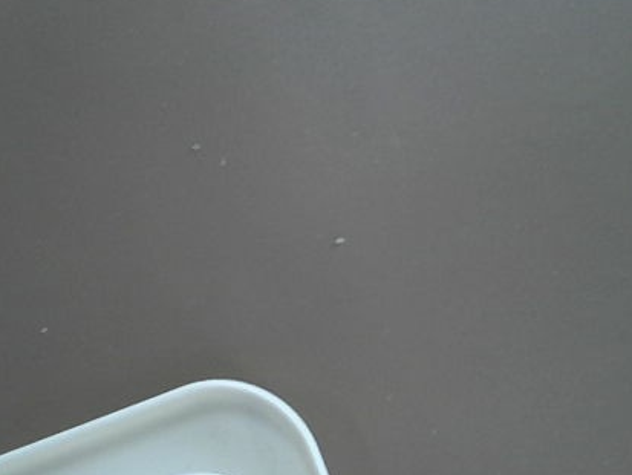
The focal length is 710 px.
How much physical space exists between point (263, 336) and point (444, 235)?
72 millimetres

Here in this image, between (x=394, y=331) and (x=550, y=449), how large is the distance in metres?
0.064

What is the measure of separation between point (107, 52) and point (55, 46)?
20 millimetres

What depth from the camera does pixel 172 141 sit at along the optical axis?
0.835ft

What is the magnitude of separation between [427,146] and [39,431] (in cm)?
17.0

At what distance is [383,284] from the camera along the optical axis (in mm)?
247

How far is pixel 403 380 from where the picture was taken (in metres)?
0.243

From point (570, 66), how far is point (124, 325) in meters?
0.180

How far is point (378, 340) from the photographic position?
245 millimetres

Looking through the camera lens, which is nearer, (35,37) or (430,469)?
(430,469)

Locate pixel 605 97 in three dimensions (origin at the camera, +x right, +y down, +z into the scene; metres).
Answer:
(0.100, -0.048, 0.257)

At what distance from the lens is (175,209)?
0.823ft

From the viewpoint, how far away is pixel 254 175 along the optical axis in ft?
0.829

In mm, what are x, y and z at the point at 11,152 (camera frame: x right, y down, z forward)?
(-111, -31, 254)

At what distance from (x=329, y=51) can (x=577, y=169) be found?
0.095m

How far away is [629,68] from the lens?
0.259 metres

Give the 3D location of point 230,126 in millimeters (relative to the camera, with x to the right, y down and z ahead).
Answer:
(-31, -40, 255)

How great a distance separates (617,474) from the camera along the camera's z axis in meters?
0.239

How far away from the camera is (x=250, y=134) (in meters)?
0.255
